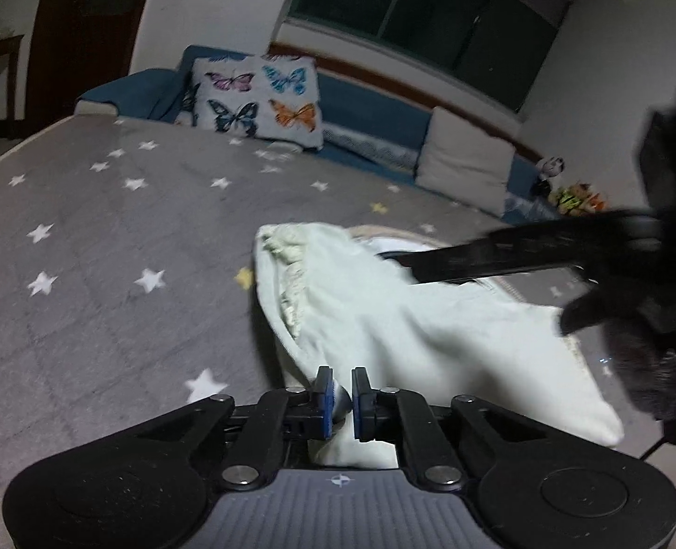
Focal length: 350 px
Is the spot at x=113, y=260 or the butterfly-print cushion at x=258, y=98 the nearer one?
The spot at x=113, y=260.
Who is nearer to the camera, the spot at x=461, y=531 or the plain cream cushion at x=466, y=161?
The spot at x=461, y=531.
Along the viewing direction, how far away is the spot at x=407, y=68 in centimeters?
214 centimeters.
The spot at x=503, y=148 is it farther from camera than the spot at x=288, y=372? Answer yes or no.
Yes.
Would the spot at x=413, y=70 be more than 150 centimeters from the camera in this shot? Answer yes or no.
Yes.
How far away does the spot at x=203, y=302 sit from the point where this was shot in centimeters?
24 centimeters.
